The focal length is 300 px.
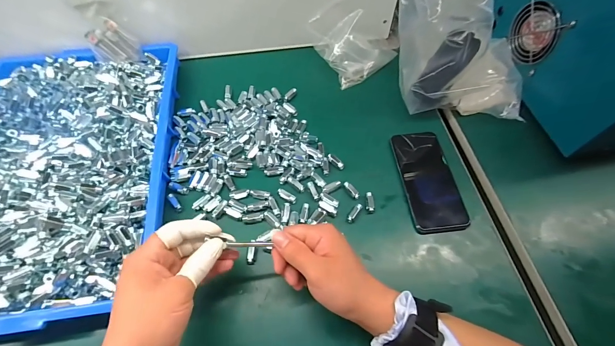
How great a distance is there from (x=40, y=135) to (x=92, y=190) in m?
0.118

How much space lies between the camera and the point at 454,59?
0.408 m

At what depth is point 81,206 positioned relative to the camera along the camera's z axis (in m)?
0.361

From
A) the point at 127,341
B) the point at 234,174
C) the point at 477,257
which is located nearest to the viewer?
the point at 127,341

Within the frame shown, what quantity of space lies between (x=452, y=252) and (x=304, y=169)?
222 millimetres

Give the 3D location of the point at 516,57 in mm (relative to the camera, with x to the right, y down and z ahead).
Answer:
(331, -183, 483)

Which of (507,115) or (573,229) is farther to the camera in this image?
(507,115)

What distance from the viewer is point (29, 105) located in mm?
450

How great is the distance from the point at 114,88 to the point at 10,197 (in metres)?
0.192

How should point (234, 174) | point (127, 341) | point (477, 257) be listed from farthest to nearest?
point (234, 174)
point (477, 257)
point (127, 341)

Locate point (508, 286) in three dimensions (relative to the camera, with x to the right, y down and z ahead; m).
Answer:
(0.233, 0.131, 0.352)

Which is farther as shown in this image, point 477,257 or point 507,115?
point 507,115

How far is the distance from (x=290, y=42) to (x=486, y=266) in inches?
18.30

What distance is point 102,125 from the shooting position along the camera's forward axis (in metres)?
0.424

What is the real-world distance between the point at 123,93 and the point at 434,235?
1.584ft

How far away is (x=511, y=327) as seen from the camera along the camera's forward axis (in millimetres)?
334

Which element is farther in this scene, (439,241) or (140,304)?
(439,241)

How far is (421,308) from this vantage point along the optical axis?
283 mm

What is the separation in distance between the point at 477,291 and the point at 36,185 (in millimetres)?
554

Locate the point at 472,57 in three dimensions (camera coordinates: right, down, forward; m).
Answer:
(0.243, -0.171, 0.450)

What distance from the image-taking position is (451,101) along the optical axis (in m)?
0.486

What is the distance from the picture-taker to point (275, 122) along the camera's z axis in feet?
1.566

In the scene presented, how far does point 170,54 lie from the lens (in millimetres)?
509
